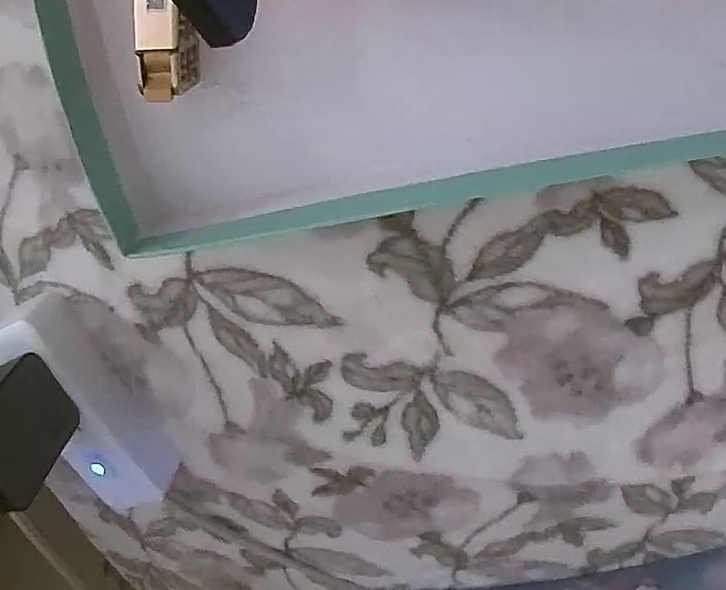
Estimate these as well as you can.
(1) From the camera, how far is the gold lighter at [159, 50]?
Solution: Roughly 17.1 centimetres.
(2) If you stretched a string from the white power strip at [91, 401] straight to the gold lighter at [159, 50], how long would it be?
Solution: Roughly 16.6 centimetres.
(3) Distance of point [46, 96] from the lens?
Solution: Roughly 21.0 centimetres.
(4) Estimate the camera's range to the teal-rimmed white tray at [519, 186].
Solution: Roughly 17.0 centimetres.
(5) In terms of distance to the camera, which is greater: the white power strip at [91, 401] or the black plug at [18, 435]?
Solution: The white power strip.
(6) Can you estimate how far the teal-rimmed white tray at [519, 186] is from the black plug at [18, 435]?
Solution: Roughly 22.2 centimetres.
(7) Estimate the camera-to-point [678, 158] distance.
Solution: Roughly 15.8 centimetres.
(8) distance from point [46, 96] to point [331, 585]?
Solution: Roughly 31.7 centimetres.
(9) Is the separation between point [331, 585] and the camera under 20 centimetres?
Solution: Nope.
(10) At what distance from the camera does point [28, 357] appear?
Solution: Roughly 24.1 centimetres.
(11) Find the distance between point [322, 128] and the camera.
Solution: Roughly 19.6 centimetres.
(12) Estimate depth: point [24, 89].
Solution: Roughly 21.0 centimetres.
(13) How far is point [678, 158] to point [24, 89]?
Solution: Roughly 24.7 centimetres.
